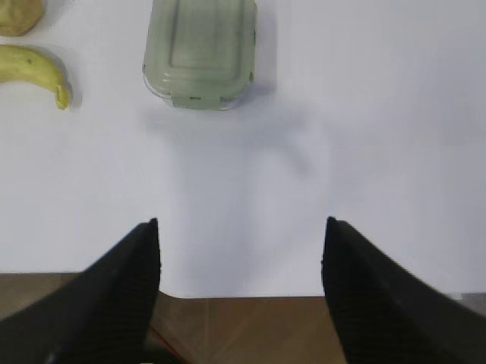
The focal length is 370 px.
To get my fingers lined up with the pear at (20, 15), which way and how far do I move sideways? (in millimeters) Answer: left: 226 mm
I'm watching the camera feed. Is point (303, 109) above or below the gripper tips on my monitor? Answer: above
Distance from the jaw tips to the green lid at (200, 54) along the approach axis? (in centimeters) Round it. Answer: 27 cm
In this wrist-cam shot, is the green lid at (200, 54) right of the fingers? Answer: no
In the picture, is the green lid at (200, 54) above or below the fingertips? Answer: above
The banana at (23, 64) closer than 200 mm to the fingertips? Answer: no
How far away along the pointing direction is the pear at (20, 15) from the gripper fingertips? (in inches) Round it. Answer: 13 in
